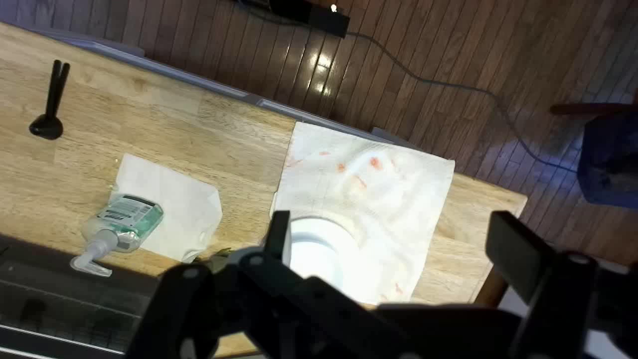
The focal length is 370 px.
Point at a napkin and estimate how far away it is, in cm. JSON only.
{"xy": [360, 182], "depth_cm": 58.0}
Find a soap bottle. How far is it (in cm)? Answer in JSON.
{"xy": [116, 231], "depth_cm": 47.1}
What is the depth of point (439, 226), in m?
0.616
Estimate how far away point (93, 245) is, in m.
0.437
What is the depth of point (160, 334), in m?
0.085
